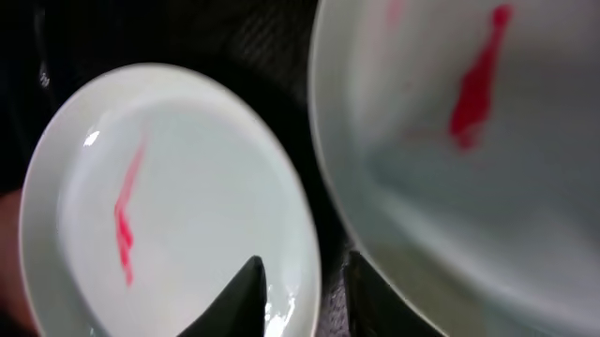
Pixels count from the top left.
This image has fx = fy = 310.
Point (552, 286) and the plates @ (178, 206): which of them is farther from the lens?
The plates @ (178, 206) sits farther back.
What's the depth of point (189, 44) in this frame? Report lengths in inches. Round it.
It's roughly 6 in from the lens.
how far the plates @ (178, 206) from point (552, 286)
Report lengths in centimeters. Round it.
I'd say 16 cm.
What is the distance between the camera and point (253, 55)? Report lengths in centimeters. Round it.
That's 14 cm.
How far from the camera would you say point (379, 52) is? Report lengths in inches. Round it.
It's 4 in away.
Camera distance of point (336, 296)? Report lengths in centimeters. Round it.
Somewhere near 14 cm.
